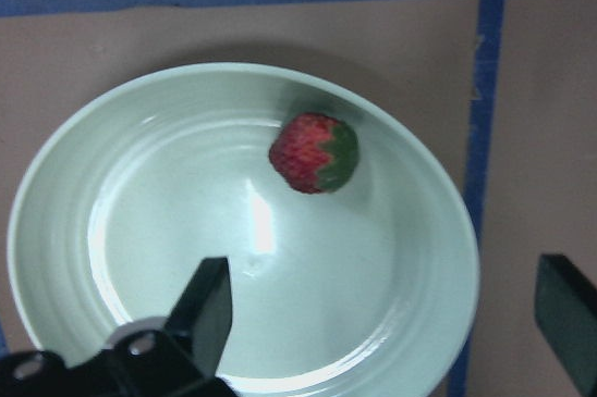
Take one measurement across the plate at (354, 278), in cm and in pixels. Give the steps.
Real span ≈ 18.7 cm
Opposite edges: (25, 176), (476, 293)
Span in the image = sqrt((476 - 25)^2 + (293 - 176)^2) = 466 px
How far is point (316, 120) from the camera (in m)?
0.195
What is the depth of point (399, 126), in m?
0.184
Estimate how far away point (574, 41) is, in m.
0.199
